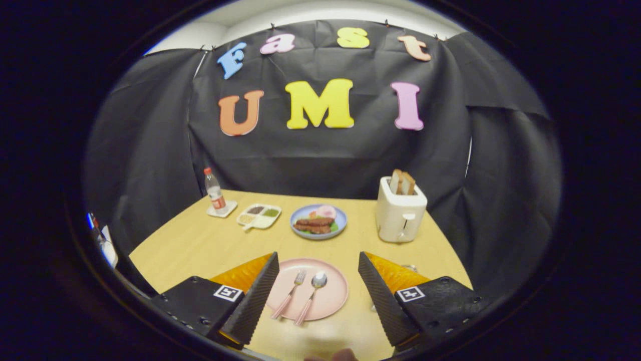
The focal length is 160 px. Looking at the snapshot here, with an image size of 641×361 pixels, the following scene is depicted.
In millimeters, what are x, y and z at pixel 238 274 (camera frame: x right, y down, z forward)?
(-64, 76, 86)

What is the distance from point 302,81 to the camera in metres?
0.67

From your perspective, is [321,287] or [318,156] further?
[318,156]

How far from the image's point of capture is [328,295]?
27.4 centimetres

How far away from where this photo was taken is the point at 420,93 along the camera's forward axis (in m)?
0.59

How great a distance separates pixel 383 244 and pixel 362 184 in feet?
1.38

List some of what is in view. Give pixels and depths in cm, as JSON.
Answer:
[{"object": "blue plate", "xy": [342, 221], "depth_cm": 57.0}, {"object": "pink plate", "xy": [328, 301], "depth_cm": 25.6}, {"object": "fork", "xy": [290, 293], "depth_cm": 27.4}, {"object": "table", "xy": [200, 245], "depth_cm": 38.5}, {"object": "toaster", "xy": [399, 215], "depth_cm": 40.4}]

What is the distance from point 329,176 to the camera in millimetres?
819

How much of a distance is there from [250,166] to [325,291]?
2.616 feet

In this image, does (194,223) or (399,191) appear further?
(194,223)

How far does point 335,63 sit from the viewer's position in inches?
24.02

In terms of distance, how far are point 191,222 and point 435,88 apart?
143.0 centimetres

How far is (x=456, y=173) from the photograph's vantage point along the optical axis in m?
0.69

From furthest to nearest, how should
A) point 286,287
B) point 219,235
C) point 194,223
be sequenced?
point 194,223
point 219,235
point 286,287

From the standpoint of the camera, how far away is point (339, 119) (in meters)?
0.72

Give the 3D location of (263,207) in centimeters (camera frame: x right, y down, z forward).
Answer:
(-25.9, 11.8, 64.2)

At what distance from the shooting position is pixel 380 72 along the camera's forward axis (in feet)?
1.97

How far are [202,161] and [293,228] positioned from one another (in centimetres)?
86.4
